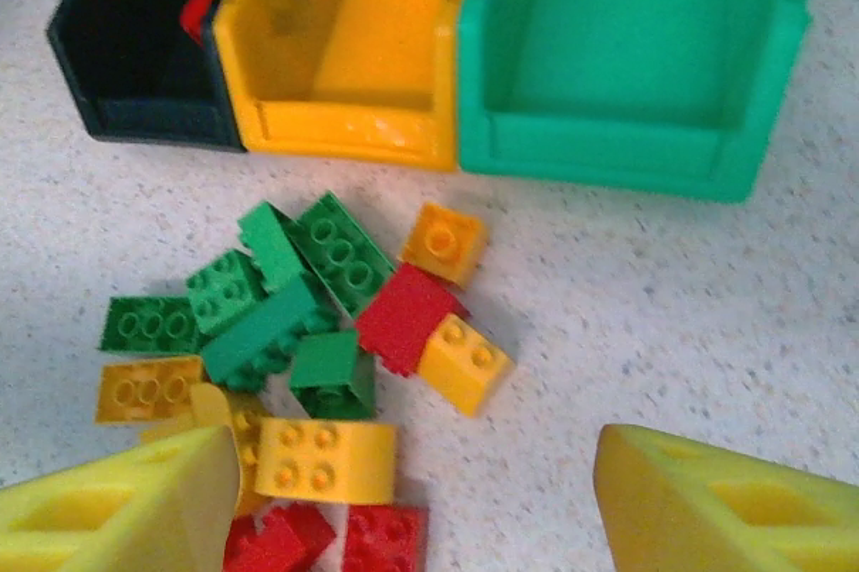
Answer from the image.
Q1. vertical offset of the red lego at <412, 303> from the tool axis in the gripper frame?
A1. 5.8 centimeters down

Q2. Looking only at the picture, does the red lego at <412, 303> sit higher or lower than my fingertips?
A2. higher

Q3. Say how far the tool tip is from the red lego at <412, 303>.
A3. 15.2 centimeters

